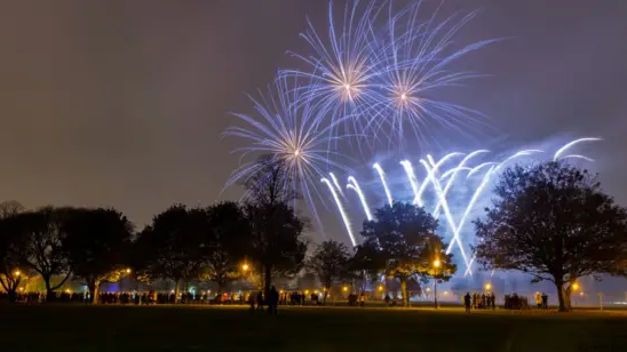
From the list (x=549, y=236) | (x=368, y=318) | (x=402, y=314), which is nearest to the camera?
(x=368, y=318)

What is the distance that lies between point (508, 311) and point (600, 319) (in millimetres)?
16802

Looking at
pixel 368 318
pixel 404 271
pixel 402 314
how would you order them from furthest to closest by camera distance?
pixel 404 271, pixel 402 314, pixel 368 318

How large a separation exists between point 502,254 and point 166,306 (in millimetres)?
34817

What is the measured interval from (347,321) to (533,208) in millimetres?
31566

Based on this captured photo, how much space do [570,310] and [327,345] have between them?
47.2 metres

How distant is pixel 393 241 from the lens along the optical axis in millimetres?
77101

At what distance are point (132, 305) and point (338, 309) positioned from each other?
916 inches

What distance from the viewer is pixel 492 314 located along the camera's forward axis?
4604cm

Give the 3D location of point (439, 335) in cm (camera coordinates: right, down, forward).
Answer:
(491, 620, 2320)

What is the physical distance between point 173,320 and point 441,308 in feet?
144

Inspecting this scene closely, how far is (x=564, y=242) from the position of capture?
57235 millimetres

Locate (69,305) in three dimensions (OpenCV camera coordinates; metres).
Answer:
(-26.00, 13.82, 63.07)

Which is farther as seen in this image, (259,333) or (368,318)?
(368,318)

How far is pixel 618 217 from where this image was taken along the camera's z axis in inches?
2209

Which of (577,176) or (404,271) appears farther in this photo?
(404,271)

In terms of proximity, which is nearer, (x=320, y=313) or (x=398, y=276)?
(x=320, y=313)

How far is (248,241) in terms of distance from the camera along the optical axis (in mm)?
72792

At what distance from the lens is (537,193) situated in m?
58.1

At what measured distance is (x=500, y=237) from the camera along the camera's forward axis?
197 ft

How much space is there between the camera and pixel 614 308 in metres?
75.1

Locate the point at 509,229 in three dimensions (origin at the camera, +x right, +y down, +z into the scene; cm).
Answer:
(1962, 532, 5961)

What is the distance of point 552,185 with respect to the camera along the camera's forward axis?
58592 millimetres
